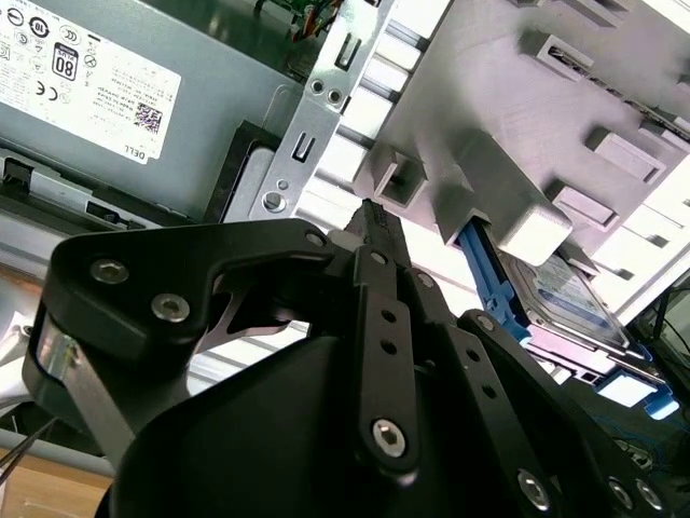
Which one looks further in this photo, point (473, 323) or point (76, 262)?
point (473, 323)

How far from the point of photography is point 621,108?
30.8 centimetres

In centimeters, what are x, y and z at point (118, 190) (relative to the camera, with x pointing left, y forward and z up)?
(10.0, 18.7, 2.9)

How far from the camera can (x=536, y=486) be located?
0.065 m

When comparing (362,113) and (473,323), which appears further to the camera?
(362,113)

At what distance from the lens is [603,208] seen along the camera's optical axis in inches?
13.38

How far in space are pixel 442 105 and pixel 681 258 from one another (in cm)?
26.7

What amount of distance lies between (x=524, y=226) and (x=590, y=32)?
174 millimetres

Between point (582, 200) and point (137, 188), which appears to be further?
point (582, 200)

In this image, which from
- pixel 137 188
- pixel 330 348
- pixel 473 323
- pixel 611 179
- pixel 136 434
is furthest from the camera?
pixel 611 179

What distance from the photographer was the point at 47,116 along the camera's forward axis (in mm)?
172

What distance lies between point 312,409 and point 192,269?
3.7 centimetres

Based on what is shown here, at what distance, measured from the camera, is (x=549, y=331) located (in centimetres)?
22.8

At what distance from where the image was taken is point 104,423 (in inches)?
2.72

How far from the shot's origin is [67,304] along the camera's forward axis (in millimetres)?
71

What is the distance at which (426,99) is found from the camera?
0.311m

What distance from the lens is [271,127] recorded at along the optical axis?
171mm

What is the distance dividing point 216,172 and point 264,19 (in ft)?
0.524

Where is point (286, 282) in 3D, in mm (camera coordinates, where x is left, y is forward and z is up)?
(14, 108, -6)

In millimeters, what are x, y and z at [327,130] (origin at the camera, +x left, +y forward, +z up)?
(6, 160, 47)

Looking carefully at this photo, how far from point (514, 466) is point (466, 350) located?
0.100 feet

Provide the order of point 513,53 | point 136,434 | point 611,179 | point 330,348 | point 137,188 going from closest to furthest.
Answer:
point 136,434 < point 330,348 < point 137,188 < point 513,53 < point 611,179

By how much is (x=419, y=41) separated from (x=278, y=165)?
18.8 cm
